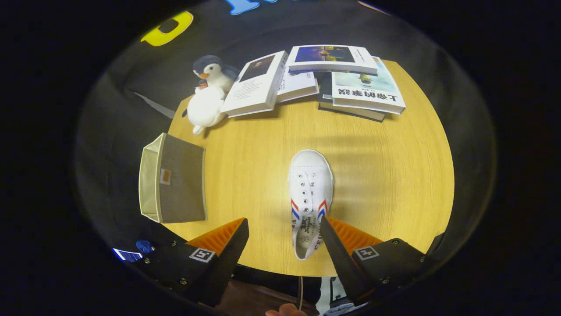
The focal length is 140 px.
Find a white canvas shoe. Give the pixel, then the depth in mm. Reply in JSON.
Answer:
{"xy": [311, 195], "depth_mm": 256}

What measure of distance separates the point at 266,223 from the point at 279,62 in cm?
51.7

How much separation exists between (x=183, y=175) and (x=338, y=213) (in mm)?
420

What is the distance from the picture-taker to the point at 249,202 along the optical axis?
35.0 cm

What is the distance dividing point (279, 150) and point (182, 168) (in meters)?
0.287

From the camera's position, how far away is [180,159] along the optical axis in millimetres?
334

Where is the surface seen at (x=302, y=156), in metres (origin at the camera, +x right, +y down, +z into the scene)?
(0.034, -0.017, 0.289)

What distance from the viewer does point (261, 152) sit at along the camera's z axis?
37.1cm

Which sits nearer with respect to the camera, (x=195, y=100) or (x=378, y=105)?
(x=378, y=105)

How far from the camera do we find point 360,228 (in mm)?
258

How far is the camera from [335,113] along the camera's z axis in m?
0.336

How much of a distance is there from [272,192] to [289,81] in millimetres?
336

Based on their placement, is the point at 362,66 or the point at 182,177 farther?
the point at 182,177

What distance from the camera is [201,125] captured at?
1.330ft

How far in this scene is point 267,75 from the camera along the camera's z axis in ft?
1.069

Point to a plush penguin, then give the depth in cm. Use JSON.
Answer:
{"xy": [210, 89], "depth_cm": 36.0}

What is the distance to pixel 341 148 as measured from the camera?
0.314 m

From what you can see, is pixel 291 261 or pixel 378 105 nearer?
pixel 378 105

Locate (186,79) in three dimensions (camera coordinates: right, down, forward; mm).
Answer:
(-560, -551, 529)

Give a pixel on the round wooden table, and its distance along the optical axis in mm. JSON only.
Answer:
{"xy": [386, 175], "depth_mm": 268}
